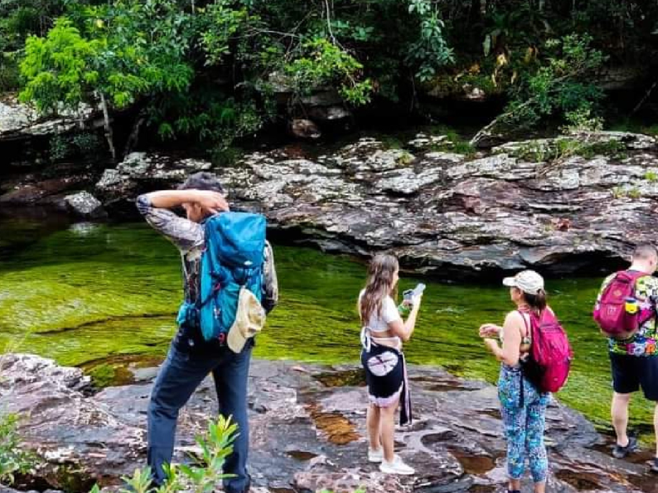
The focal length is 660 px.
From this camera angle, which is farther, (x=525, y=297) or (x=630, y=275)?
(x=630, y=275)

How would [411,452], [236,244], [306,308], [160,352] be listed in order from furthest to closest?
[306,308] > [160,352] > [411,452] > [236,244]

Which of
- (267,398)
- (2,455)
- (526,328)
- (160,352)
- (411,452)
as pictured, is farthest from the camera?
(160,352)

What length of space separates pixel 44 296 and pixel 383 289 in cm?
684

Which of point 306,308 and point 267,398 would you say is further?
point 306,308

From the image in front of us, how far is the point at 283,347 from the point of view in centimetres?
764

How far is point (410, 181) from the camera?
541 inches

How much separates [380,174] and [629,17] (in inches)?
296

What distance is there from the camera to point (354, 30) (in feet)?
51.8

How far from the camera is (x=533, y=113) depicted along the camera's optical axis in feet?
49.9

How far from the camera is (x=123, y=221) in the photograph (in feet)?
55.7

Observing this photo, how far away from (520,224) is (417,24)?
7471 millimetres

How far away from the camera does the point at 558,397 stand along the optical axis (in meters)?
6.41

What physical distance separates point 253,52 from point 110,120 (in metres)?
5.57

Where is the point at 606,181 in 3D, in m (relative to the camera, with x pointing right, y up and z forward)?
(5.16, 1.20, 12.22)

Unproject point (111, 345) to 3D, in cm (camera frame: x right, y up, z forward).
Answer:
(-246, -112, 743)

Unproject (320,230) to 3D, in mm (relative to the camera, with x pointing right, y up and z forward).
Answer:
(-172, 313, 13070)

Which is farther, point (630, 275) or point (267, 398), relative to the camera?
point (267, 398)

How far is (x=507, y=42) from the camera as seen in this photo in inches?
656

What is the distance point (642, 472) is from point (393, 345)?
2.21m

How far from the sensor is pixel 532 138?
14.8 m

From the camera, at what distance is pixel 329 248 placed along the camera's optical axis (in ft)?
42.3

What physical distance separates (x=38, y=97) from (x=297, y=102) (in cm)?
629
